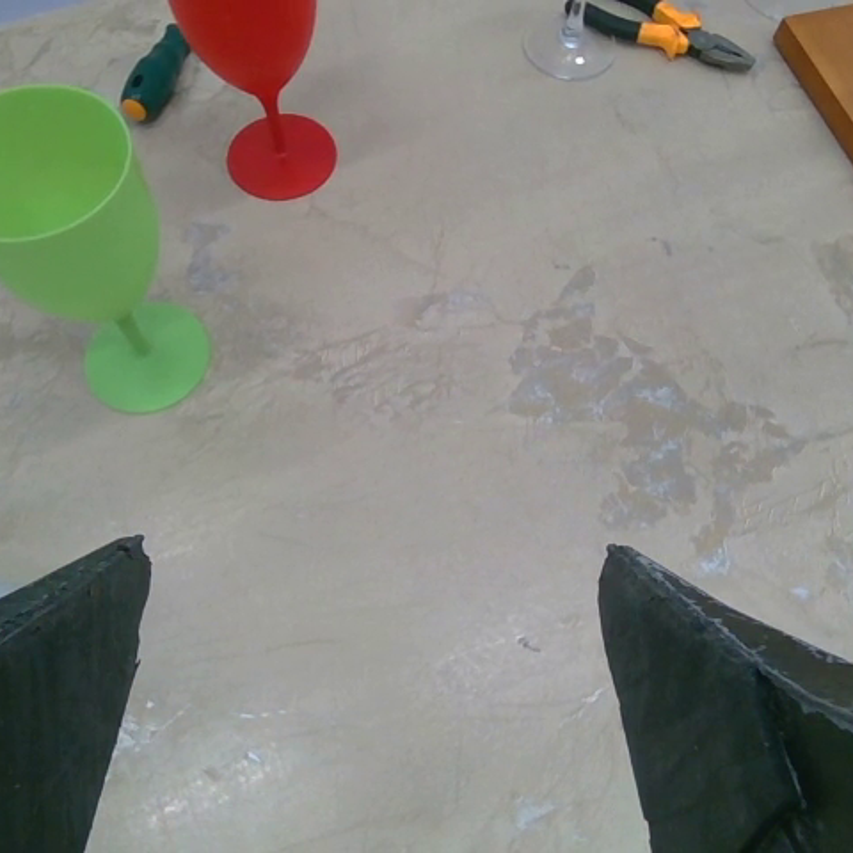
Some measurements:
Input: As the image shows it, is the green goblet at (34, 187) left or right of the red goblet at (239, 43)?
Output: Left.
Input: Does forward motion of 0.5 metres put the gripper's fingertips on the far side of the point level with the red goblet at (239, 43)?
Output: Yes.
Input: If someone slid the red goblet at (239, 43) over to the green goblet at (34, 187), would it travel up or down in the frame?
Output: Down.
